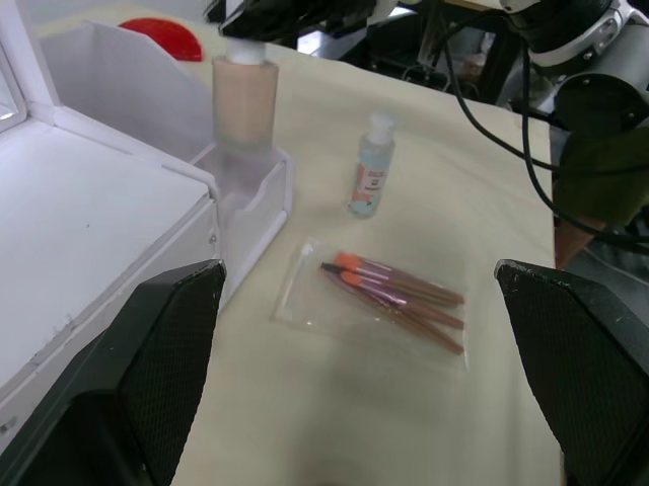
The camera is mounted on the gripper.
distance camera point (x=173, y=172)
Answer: Looks like 23.0 centimetres.
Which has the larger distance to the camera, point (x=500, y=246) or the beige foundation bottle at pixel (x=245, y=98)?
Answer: The farther one is point (x=500, y=246).
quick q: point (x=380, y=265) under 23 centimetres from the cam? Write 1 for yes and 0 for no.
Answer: 0
